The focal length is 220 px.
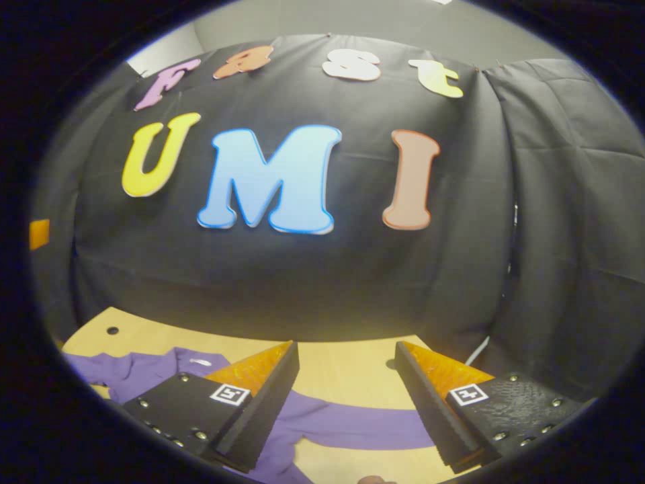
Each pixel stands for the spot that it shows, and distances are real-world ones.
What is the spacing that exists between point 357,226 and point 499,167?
21.09 inches

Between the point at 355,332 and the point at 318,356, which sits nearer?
the point at 318,356

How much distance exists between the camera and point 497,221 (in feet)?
1.655

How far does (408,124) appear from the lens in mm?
521

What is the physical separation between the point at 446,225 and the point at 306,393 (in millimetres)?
630

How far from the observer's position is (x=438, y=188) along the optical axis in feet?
1.834

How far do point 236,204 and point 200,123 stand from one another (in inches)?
14.39

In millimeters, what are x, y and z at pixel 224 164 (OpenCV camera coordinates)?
(-277, -240, 514)

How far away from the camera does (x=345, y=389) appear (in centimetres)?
34.0

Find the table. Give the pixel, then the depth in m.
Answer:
[337,373], 0.396 m

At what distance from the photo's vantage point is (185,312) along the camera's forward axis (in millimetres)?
543

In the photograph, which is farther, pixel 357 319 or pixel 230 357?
pixel 357 319

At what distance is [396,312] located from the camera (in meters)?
0.608

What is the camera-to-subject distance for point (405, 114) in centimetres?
51.7

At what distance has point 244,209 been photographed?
51.7 cm

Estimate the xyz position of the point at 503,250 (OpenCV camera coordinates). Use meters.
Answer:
(0.574, 0.027, 0.507)

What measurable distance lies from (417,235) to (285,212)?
37.2 cm
